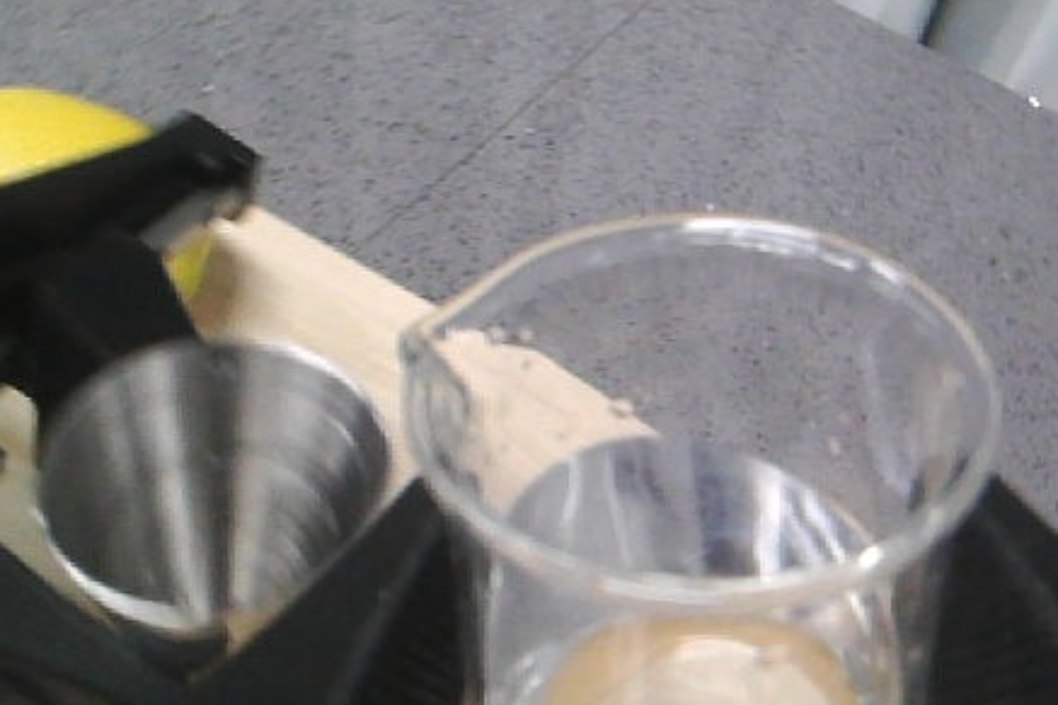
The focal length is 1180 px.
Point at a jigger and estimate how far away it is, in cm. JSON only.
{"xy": [207, 468], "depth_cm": 17.6}
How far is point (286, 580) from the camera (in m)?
0.166
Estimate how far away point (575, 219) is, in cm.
45.7
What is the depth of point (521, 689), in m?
0.101
